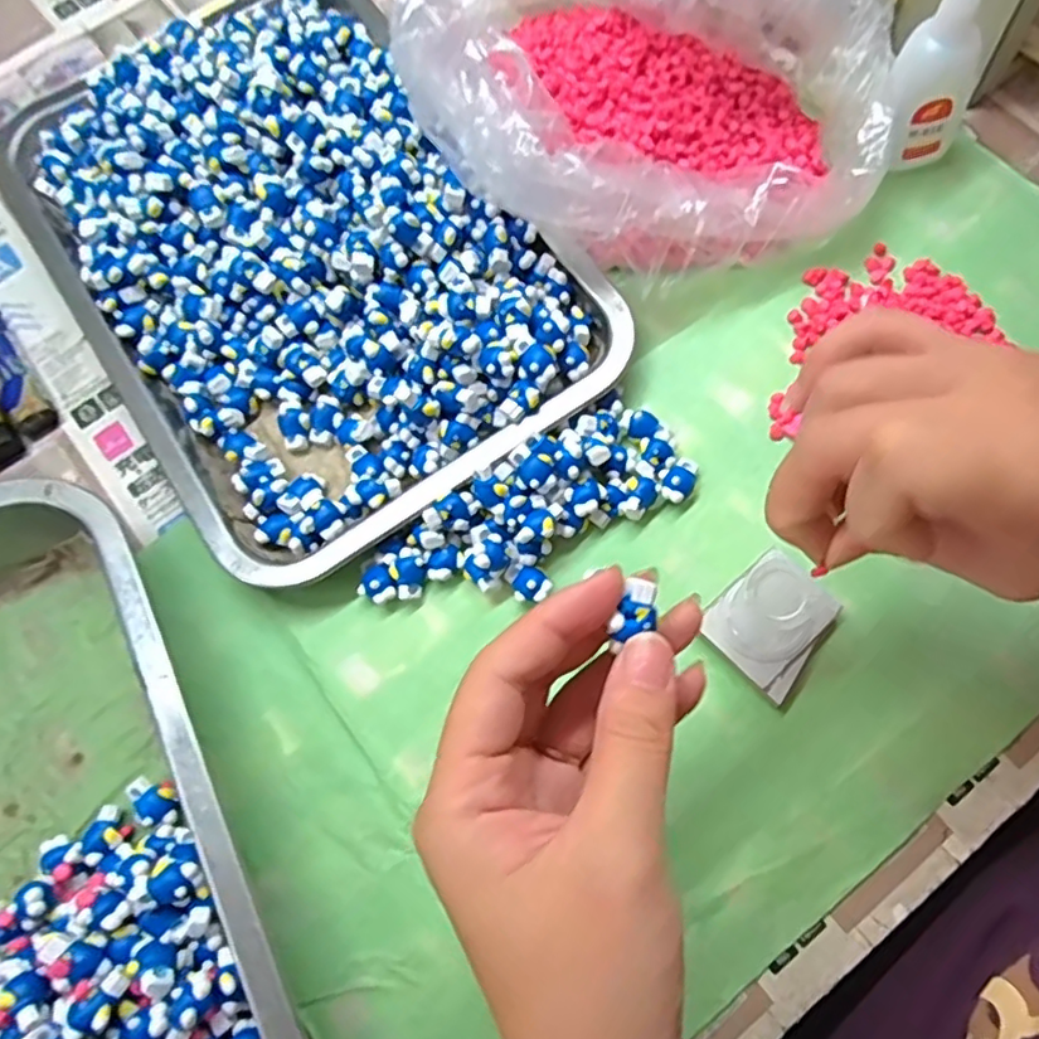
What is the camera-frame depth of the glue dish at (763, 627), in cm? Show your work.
Edge pixels: (710, 604), (794, 686)
Actual span across the view ≈ 5.0 cm
Apparent span = √((794 − 710)² + (686 − 604)²) = 117 px
Focal length ≈ 710 px
Depth = focal length × actual span / apparent span = 710 × 5.0 / 117 = 30.3 cm
